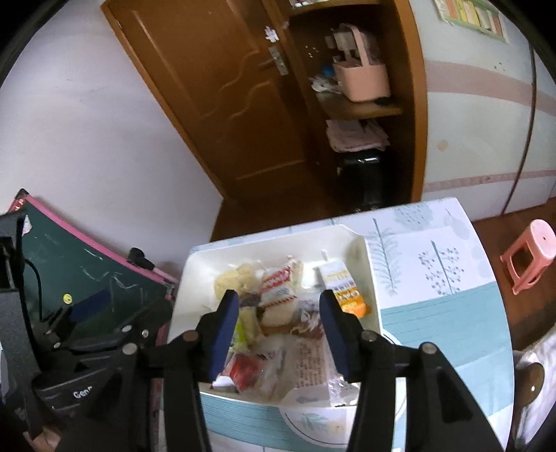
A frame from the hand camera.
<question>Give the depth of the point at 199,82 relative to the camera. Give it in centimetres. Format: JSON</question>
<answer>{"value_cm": 96}</answer>
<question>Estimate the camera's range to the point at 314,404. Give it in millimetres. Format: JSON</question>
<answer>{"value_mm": 173}</answer>
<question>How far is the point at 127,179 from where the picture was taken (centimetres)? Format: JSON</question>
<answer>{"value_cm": 82}</answer>
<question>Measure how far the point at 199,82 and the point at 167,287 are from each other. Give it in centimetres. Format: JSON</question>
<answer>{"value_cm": 115}</answer>
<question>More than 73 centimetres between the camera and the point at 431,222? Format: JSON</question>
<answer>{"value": false}</answer>
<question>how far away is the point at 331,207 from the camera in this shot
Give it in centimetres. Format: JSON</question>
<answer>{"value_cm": 132}</answer>
